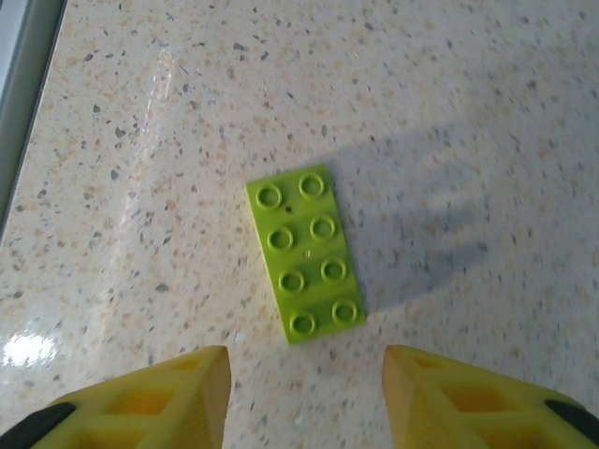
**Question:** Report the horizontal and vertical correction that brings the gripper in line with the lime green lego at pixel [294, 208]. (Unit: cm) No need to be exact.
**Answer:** Left: 0 centimeters, up: 2 centimeters.

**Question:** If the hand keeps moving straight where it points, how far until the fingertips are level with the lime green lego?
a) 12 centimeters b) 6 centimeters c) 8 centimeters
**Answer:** b

